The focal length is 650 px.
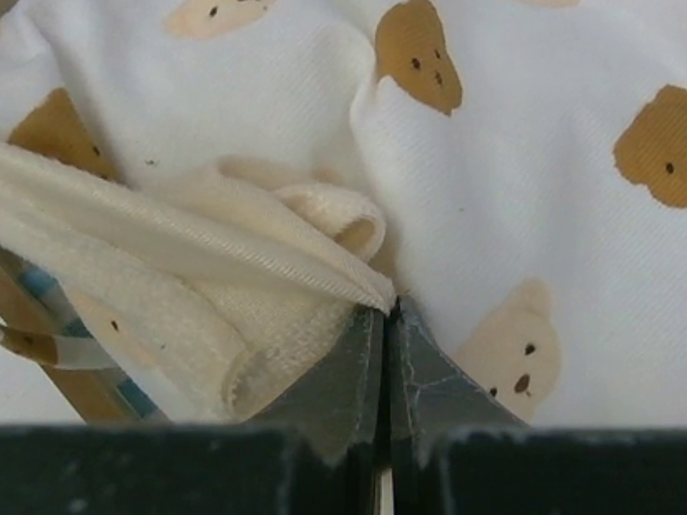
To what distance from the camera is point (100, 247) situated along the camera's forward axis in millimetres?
147

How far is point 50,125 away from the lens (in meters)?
0.162

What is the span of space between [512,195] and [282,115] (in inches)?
2.54

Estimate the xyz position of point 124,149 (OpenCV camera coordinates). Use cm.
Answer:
(-5.6, -2.8, 17.2)

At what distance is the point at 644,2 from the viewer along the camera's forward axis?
19.9 cm

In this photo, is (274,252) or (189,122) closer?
(274,252)

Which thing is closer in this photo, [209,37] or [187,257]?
[187,257]

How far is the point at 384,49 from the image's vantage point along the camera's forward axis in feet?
0.593

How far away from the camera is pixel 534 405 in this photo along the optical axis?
157 millimetres

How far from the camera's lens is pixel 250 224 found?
14.4 cm

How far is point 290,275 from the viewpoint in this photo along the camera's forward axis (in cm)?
13.5

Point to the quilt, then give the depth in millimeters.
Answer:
[199,250], 140 millimeters

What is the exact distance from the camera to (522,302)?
6.40 inches

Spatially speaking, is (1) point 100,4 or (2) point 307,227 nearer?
(2) point 307,227

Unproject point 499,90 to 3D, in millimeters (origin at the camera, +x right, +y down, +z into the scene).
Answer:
(46, -50, 189)

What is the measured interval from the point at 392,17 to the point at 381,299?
0.095 metres

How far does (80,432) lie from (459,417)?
0.177ft

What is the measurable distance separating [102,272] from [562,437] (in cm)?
12.9
